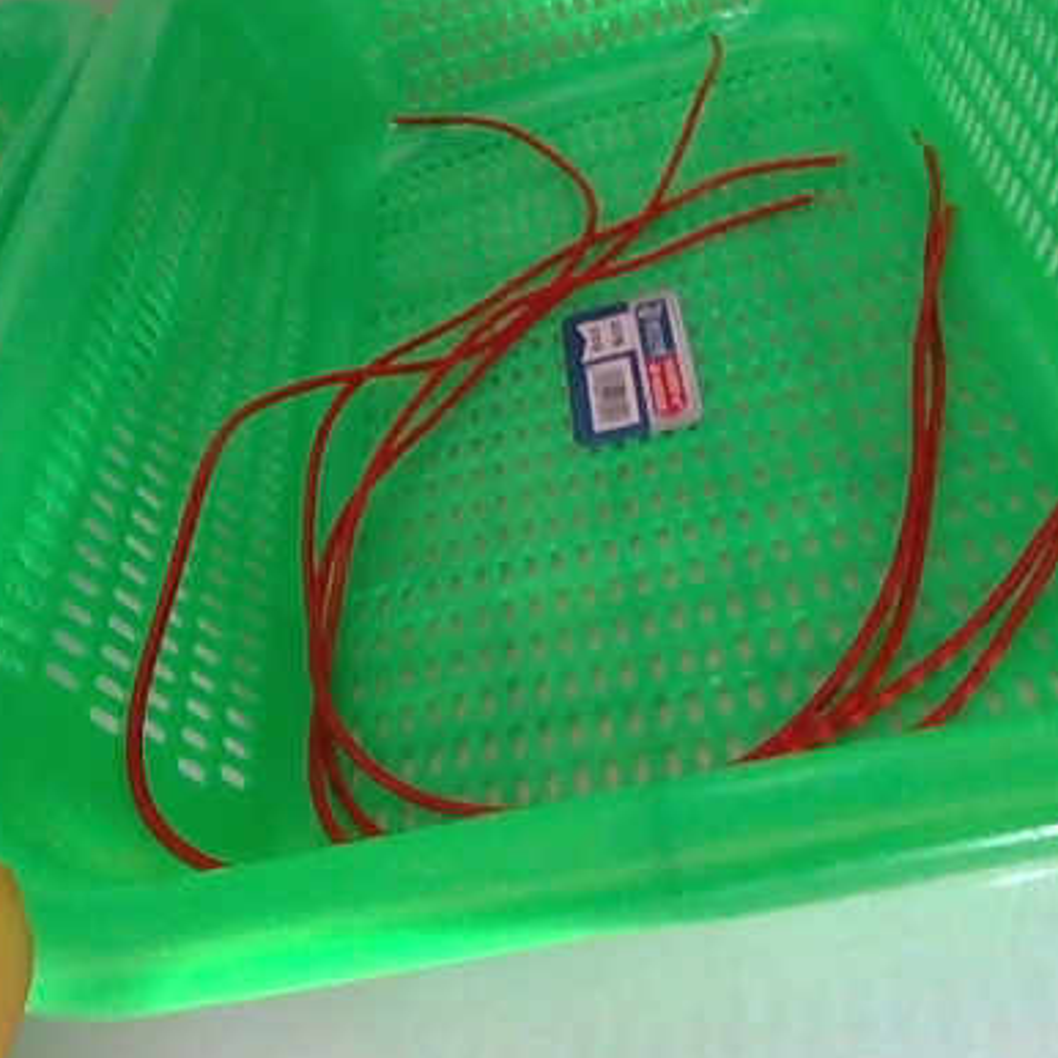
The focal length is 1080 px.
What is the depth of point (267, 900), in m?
0.132
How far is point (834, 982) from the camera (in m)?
0.196
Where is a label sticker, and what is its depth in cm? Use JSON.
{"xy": [626, 349], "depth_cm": 30.5}
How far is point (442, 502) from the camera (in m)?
0.291
